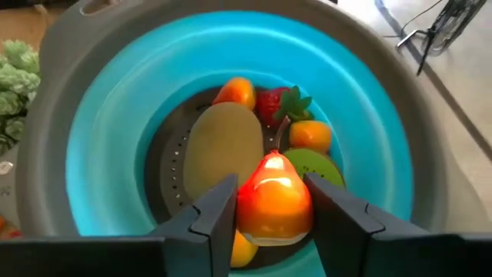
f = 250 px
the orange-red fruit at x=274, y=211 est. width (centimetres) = 3
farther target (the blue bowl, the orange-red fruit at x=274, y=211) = blue bowl
